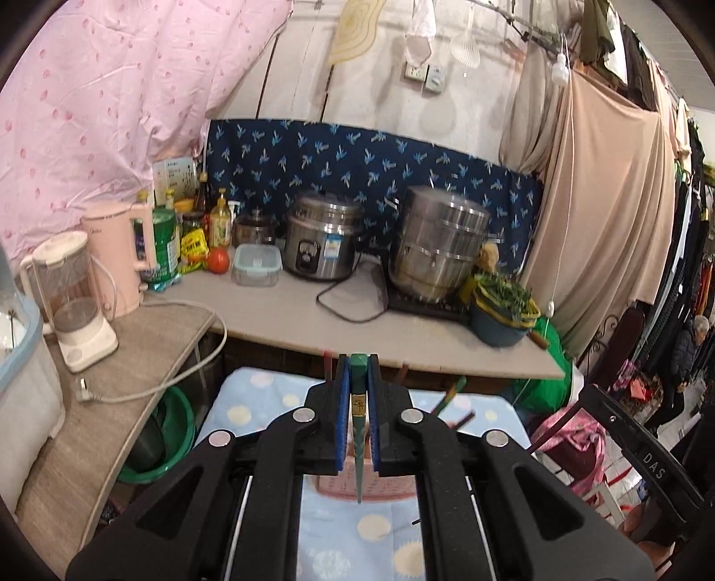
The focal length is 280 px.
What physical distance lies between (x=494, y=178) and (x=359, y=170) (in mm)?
565

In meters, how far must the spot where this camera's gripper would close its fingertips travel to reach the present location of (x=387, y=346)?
0.56

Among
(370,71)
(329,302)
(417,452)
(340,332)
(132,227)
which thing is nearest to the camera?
(417,452)

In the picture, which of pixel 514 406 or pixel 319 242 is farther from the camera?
pixel 514 406

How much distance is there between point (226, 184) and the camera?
40.13 inches

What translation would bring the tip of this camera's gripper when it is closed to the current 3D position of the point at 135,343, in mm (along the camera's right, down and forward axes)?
(-459, 75, 288)

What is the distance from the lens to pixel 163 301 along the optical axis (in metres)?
0.55

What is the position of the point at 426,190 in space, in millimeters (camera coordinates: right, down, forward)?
(197, -289, 744)

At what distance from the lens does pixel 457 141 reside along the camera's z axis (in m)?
1.02

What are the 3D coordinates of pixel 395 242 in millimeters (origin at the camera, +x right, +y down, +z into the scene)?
(116, -149, 843)

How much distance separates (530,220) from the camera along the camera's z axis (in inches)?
38.65

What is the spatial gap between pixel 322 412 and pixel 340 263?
804 mm

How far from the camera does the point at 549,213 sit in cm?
89.6

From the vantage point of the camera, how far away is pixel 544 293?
3.304 ft

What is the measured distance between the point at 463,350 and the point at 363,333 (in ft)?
0.95

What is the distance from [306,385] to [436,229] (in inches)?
20.42

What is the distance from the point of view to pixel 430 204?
70.9cm

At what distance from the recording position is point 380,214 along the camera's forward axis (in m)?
1.08

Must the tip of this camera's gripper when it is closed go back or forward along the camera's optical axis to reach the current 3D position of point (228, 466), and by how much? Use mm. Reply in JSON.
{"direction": "back", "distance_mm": 73}

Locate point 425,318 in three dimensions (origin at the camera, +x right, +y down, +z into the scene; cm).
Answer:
(20.7, 8.9, 83.3)

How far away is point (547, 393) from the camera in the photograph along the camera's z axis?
2.667ft

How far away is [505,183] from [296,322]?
0.98 meters

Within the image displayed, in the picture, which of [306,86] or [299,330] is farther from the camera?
[306,86]

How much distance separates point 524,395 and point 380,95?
1.34 metres

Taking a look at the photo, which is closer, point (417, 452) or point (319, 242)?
point (417, 452)

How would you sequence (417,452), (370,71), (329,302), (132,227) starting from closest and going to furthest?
(417,452) → (132,227) → (329,302) → (370,71)

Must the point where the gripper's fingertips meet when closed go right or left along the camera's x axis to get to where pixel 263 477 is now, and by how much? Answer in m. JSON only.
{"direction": "left", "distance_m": 0.023}
